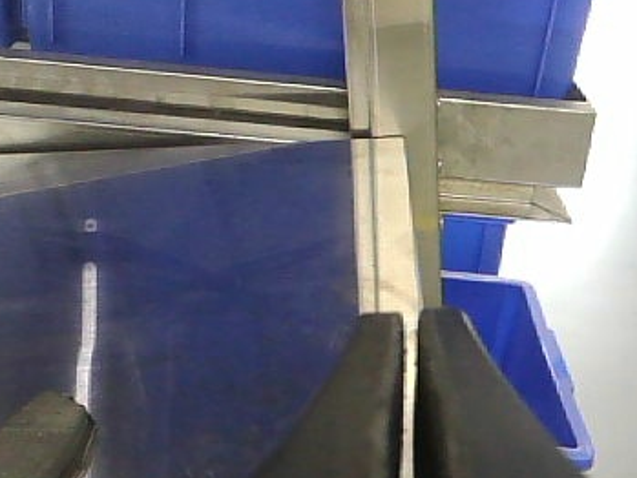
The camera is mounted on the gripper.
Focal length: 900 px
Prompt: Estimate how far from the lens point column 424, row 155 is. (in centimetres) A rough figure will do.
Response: approximately 65 centimetres

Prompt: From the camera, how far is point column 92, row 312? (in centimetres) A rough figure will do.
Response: approximately 46 centimetres

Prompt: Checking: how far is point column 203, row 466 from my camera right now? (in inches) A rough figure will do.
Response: approximately 14 inches

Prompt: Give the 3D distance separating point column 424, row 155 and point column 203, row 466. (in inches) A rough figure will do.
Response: approximately 14 inches

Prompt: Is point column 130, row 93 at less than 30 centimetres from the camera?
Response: no

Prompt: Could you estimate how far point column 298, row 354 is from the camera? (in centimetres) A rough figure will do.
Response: approximately 42 centimetres

